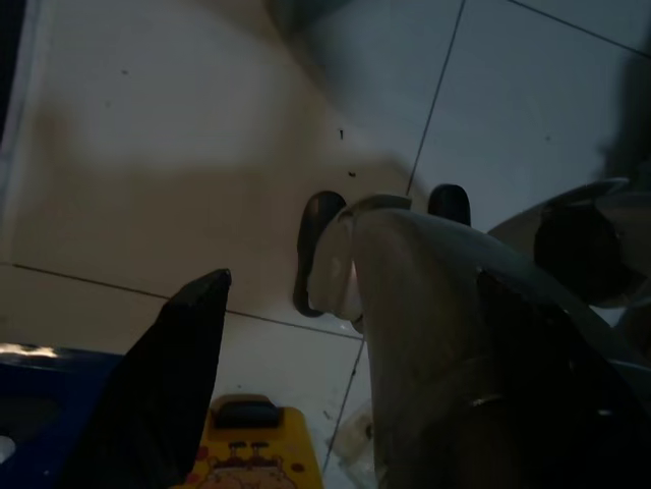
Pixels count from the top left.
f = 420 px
Prompt: In terms of depth, which comes first from the camera: the surface at 547,19 or the surface at 210,296?
[1] the surface at 547,19
[2] the surface at 210,296
Response: 2

Prompt: In this picture, how far from the camera is the surface at 172,94?
[1] 55.9 centimetres
[2] 34.4 centimetres
Response: 1

Prompt: I want to know how far the surface at 17,234 is from the camera.
[1] 55.2 centimetres
[2] 107.4 centimetres
Response: 1

Prompt: Depth order question: does the surface at 169,16 come after the surface at 505,84 going away from the camera?
[1] Yes
[2] No
Response: 2

Prompt: How far away from the viewer does the surface at 44,160 sit?
[1] 26.0 centimetres
[2] 54.3 centimetres
[3] 37.5 centimetres
Response: 2

